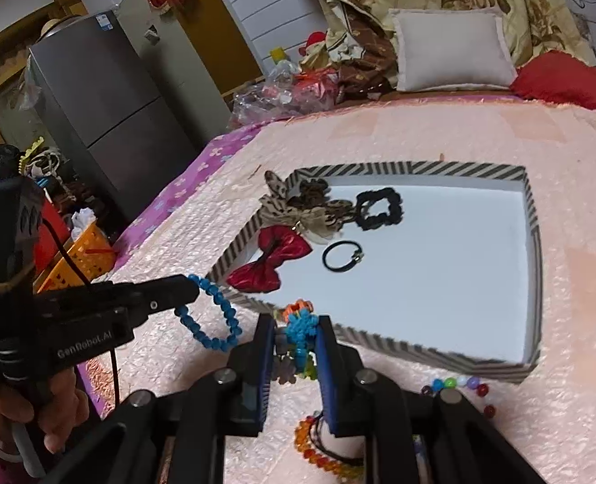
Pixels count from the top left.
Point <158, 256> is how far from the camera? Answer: 49.1 cm.
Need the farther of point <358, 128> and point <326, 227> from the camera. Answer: Point <358, 128>.
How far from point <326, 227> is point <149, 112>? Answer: 140.4 cm.
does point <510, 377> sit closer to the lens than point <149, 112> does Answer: Yes.
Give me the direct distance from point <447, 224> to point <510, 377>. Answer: 17.3 cm.
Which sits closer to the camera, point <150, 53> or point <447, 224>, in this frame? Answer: Point <447, 224>.
